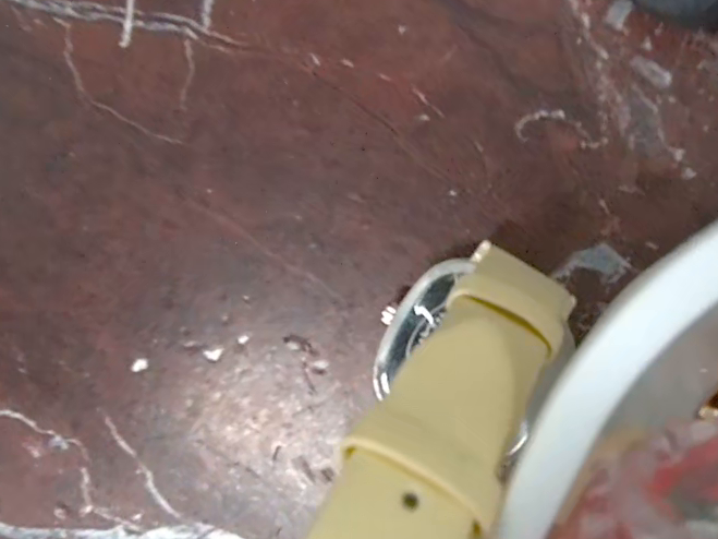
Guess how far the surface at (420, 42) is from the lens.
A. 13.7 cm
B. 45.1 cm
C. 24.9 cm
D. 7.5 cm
A
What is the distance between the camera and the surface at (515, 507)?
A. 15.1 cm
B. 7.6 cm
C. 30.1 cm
B
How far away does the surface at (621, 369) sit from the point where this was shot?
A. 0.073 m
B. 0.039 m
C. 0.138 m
A
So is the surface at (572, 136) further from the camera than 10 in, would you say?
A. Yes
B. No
B
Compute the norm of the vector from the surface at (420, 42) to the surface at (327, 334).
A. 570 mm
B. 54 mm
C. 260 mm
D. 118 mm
B
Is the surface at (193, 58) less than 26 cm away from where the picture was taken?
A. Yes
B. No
A
